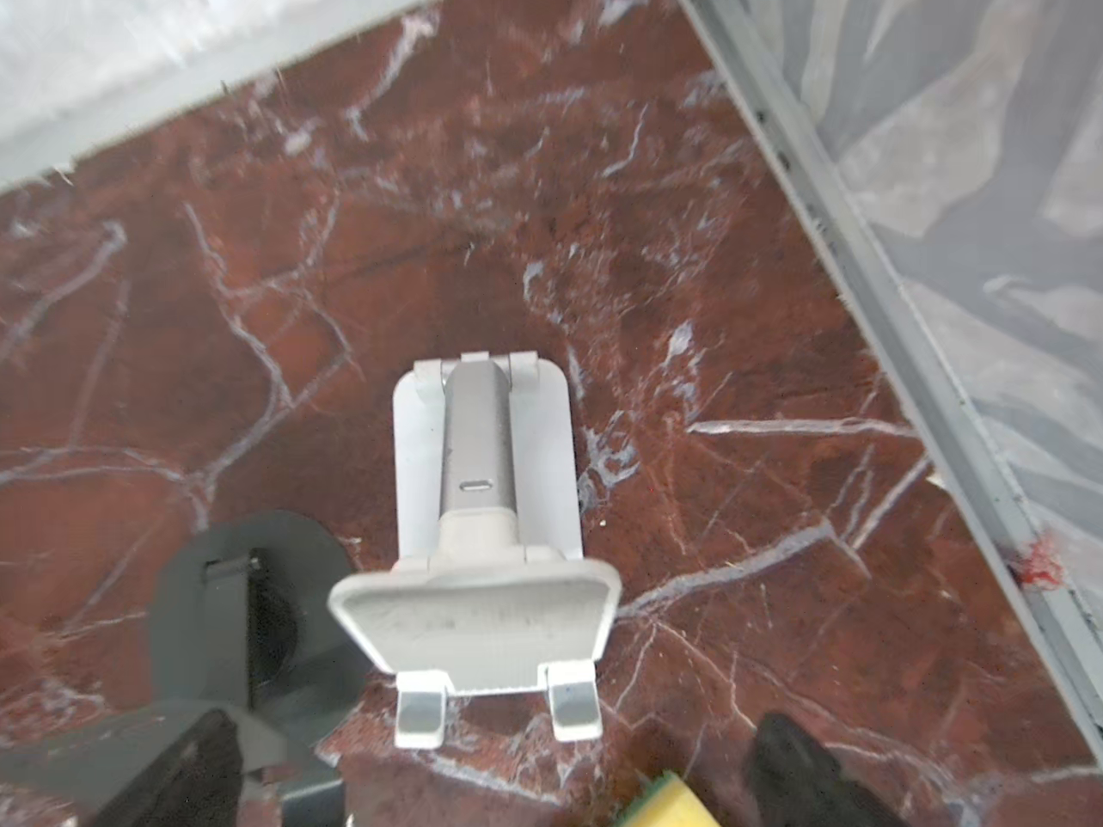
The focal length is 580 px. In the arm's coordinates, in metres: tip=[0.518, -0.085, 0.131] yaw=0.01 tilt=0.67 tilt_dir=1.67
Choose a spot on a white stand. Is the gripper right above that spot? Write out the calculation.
White stand: pixel (474, 629)
Spot straight below the gripper: (497, 659)
Error right in the picture: about -0.006 m
Error up in the picture: about 0.009 m
Picture right, in the arm's axes = (cos(yaw), sin(yaw)) = (cos(0.01), sin(0.01)) = (1.000, 0.010)
Picture up, in the arm's axes = (-sin(yaw), cos(yaw)) = (-0.010, 1.000)
Move = error right * picture right + error up * picture up = -0.006 * (1.000, 0.010) + 0.009 * (-0.010, 1.000) = (-0.006, 0.009) m
Target = tip + move = (0.518, -0.085) + (-0.006, 0.009) = (0.512, -0.076) m
Length of the move = sqrt((-0.006)^2 + 0.009^2) = 0.011 m
Lined up (within 0.02 m)? 0.011 < 0.02, so yes
